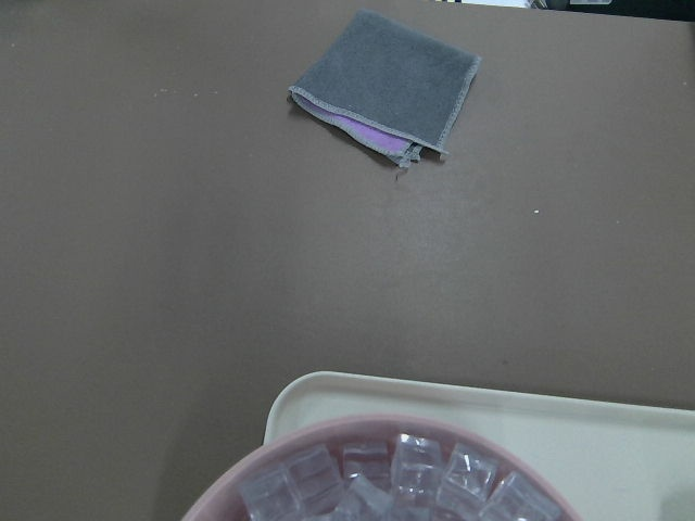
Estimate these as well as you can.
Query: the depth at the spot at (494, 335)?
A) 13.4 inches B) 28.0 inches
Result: A
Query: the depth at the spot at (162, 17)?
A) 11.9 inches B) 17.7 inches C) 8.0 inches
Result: B
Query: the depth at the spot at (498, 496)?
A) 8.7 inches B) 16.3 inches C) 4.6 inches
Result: A
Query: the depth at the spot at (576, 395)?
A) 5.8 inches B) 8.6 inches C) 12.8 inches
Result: C
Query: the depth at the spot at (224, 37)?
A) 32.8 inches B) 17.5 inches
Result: B
